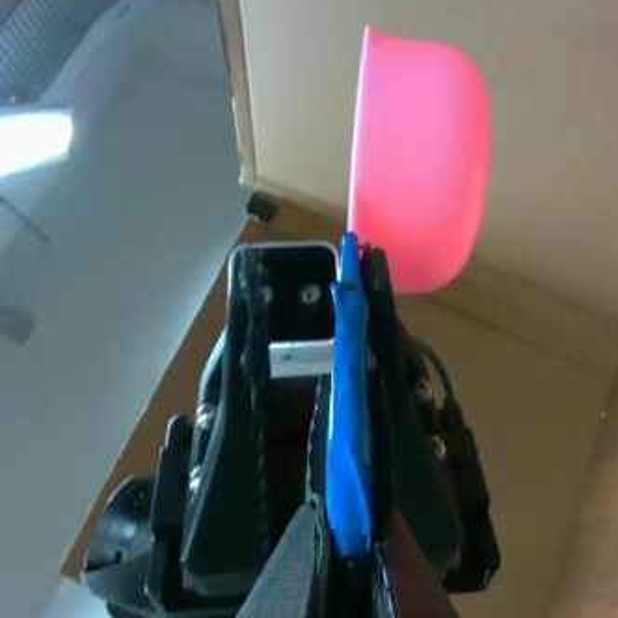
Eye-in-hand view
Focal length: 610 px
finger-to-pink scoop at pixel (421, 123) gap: 4 in.
